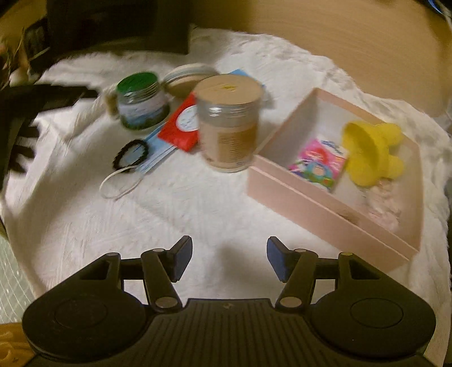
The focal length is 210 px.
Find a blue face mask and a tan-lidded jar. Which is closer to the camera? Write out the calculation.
Blue face mask: pixel (154, 153), depth ≈ 30.5 cm
Tan-lidded jar: pixel (228, 121), depth ≈ 21.4 cm
Compare the depths: 21.4 < 30.5
Closer to the camera: tan-lidded jar
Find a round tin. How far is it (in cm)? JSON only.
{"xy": [186, 82], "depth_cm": 30.1}
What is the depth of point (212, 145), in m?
0.246
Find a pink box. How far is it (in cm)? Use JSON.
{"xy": [324, 214], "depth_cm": 20.6}
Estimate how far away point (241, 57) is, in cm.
35.4
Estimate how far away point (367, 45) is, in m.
0.257
